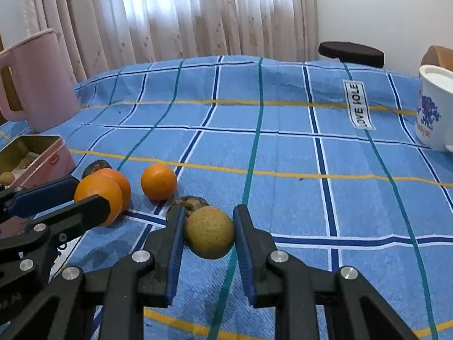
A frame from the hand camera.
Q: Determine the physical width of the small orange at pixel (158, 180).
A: 0.034m
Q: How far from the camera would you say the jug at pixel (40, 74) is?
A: 0.384m
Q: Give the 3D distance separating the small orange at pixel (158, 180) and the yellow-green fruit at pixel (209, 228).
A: 0.115m
